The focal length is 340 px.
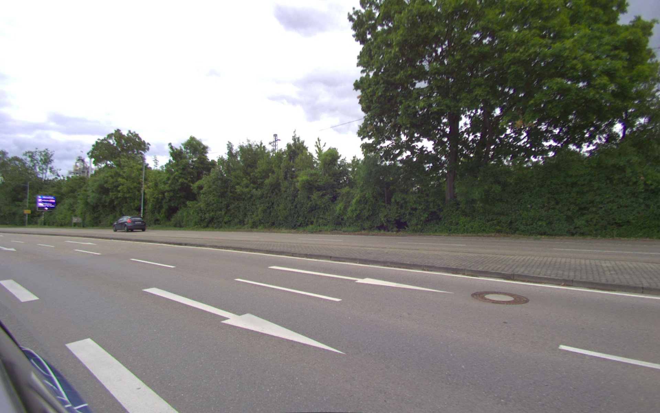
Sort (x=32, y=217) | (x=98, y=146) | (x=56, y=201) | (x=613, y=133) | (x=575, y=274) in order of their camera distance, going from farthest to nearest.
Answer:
(x=32, y=217) > (x=56, y=201) > (x=98, y=146) > (x=613, y=133) > (x=575, y=274)

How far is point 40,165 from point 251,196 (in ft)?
213

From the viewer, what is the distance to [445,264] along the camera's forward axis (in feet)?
26.8

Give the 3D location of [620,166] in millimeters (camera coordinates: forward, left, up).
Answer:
(16679, -14378, 1857)

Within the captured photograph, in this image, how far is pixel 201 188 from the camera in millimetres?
33845

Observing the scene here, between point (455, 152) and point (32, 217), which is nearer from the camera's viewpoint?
point (455, 152)

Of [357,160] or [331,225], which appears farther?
[357,160]

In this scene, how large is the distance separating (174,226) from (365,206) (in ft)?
76.8

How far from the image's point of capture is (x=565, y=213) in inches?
634

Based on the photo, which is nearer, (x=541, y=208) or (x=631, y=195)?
(x=631, y=195)

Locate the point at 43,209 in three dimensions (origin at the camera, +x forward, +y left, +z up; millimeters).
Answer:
(57673, 47373, -642)

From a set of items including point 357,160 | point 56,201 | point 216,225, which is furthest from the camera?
point 56,201

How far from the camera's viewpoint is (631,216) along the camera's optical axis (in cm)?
1444

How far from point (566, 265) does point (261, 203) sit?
22.4 meters

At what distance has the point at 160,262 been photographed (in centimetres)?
1068

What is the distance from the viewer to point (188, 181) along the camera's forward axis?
3527 cm

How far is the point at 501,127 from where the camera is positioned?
17632 mm

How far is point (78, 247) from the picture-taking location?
1654cm

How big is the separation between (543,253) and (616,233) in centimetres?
708

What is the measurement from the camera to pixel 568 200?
52.6 feet

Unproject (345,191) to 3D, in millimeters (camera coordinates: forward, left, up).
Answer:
(23295, -1413, 939)

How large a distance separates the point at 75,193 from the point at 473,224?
58.8m

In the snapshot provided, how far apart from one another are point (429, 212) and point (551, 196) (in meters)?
6.01
